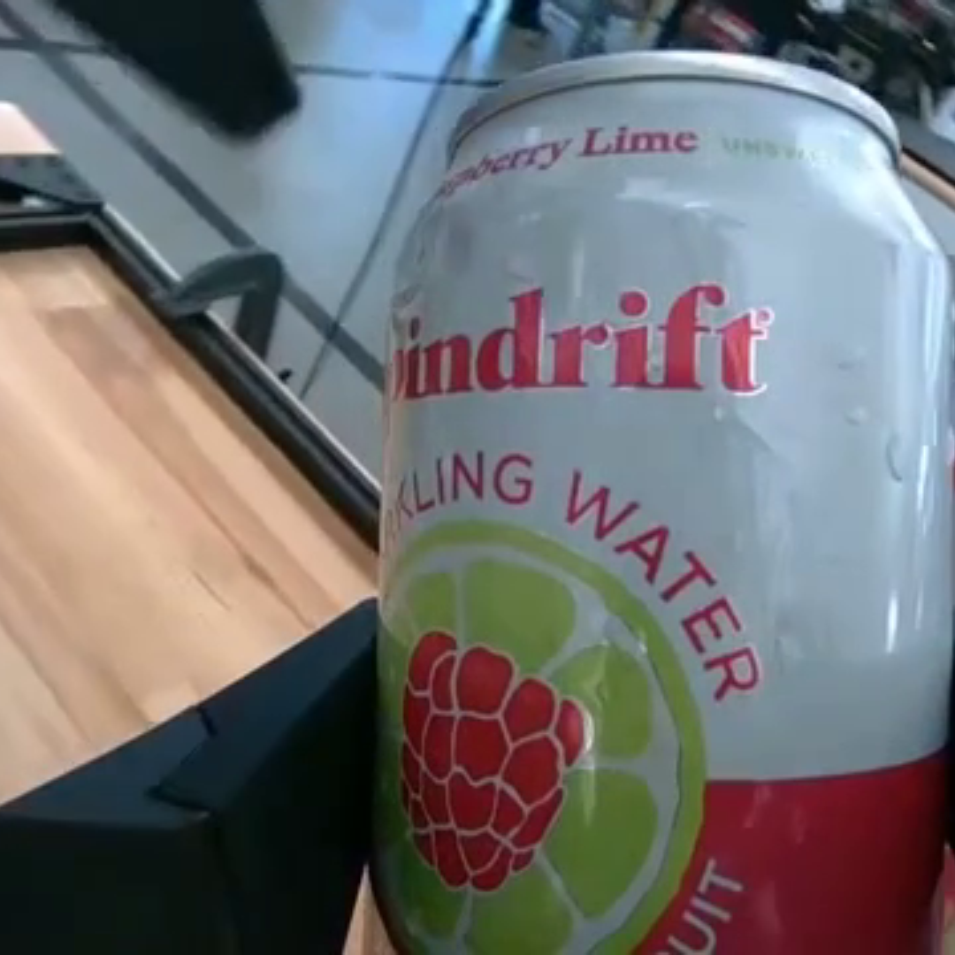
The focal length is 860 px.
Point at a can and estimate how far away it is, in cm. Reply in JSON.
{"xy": [661, 505], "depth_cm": 7.6}
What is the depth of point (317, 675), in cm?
8.1
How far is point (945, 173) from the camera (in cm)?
219.1
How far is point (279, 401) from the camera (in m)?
0.53
